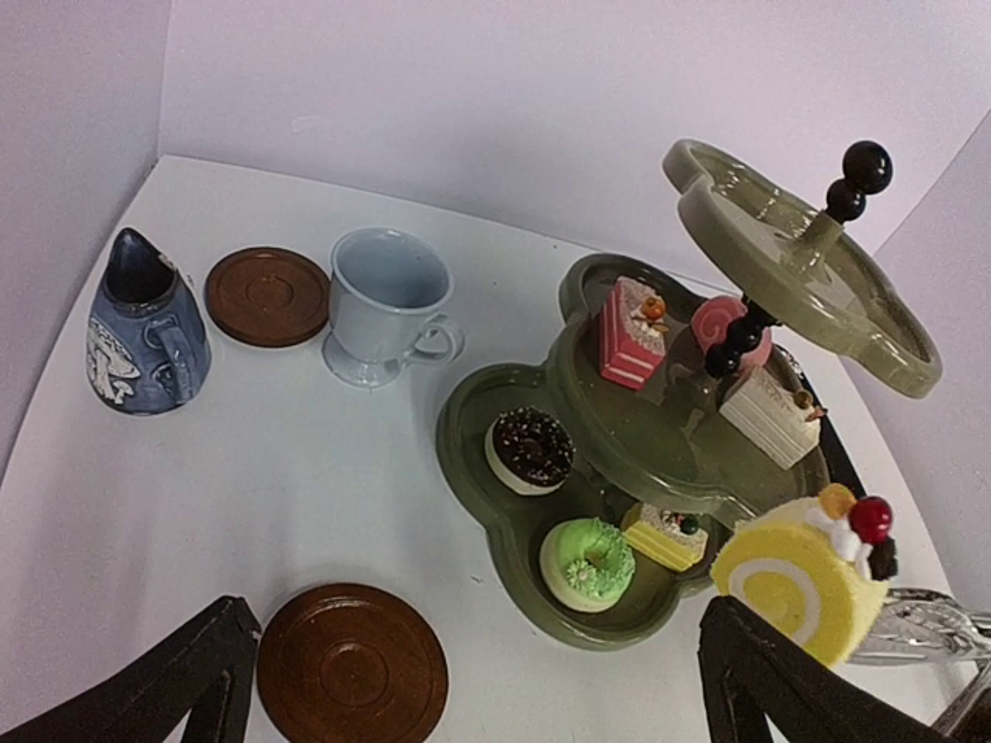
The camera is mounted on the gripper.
<question>If the chocolate sprinkled doughnut cake at (530, 449) and the white block slice at (770, 415) traded places, would the white block slice at (770, 415) then be on the right or left of the chocolate sprinkled doughnut cake at (530, 449) in the photo?</question>
<answer>Left</answer>
<question>If a robot sorting these two by position mixed up its rule and ordered them right-to-left instead of left-to-right, which comes first, the chocolate sprinkled doughnut cake at (530, 449) or the yellow sponge roll cake at (790, 576)?</question>
<answer>The yellow sponge roll cake</answer>
<question>Reading the picture as a north-up map, is the white block slice at (770, 415) further south than the small yellow slice at (668, 539)?</question>
<answer>No</answer>
<question>Suppose you tipped the photo onto its side so its top edge faced right. Which of the pink layered slice at (632, 333) or the chocolate sprinkled doughnut cake at (530, 449) would sit nearer the right edge?</question>
<answer>The pink layered slice</answer>
<question>If y coordinates were measured upward from the bottom edge of the photo, which of the pink layered slice at (632, 333) or the small yellow slice at (668, 539) would have the smaller y?</question>
<answer>The small yellow slice</answer>
